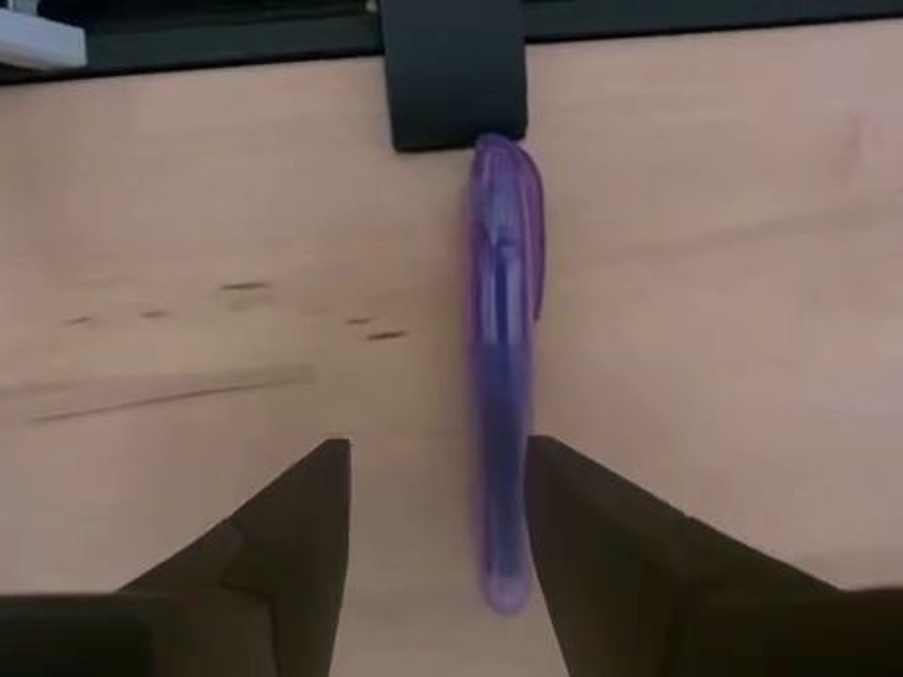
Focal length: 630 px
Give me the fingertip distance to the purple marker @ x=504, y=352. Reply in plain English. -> The separation between the fingertips and the purple marker @ x=504, y=352 measures 0.9 in.
